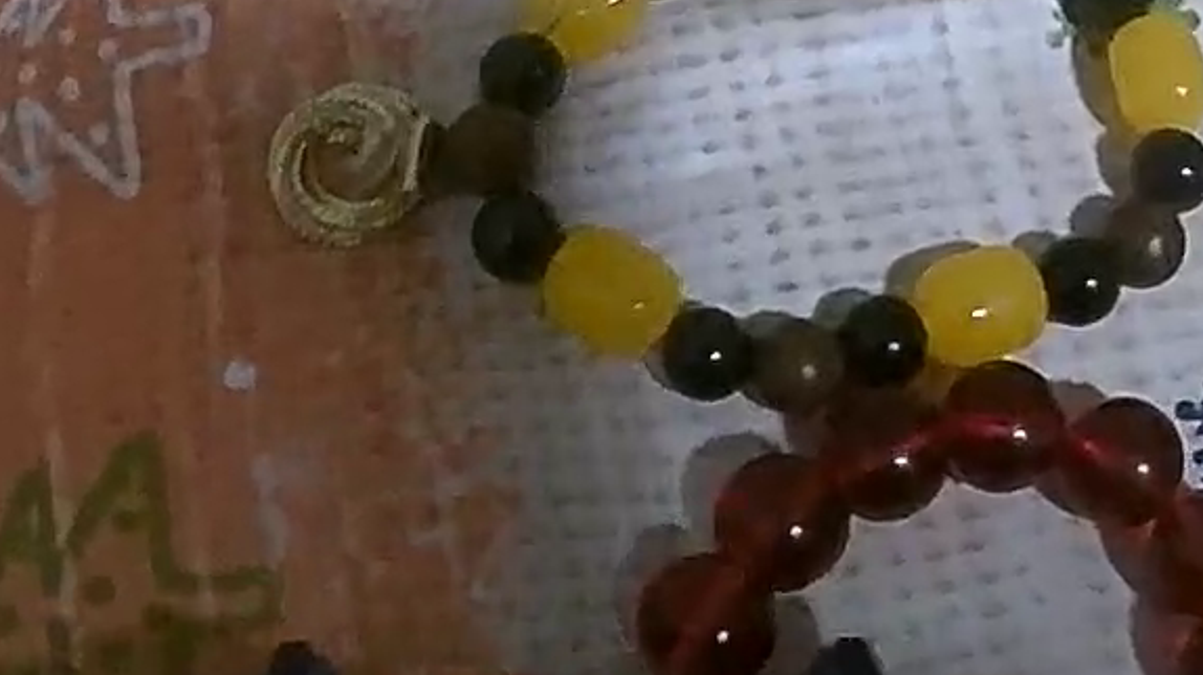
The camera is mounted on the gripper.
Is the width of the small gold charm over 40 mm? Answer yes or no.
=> No.
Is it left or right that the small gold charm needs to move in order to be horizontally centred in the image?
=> right
